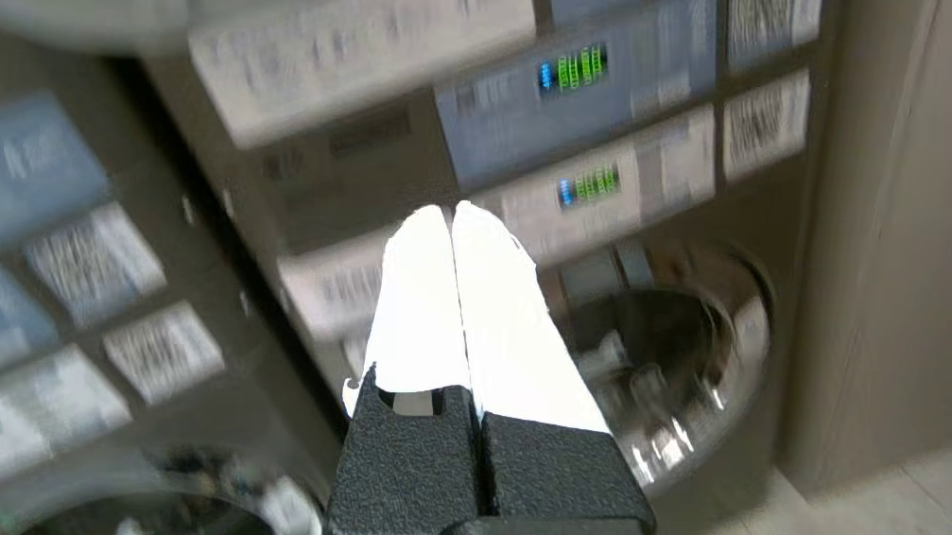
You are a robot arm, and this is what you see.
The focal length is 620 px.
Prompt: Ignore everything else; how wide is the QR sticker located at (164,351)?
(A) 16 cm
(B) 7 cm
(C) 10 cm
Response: (C)

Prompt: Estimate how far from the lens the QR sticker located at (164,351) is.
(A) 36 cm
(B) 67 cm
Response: (B)

